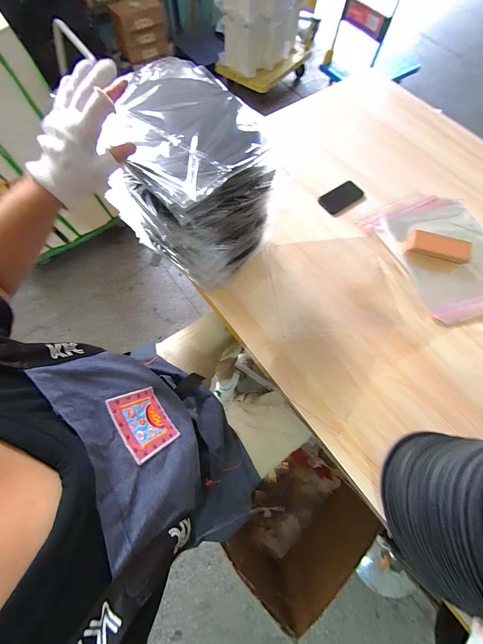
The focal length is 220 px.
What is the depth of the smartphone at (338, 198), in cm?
73.4
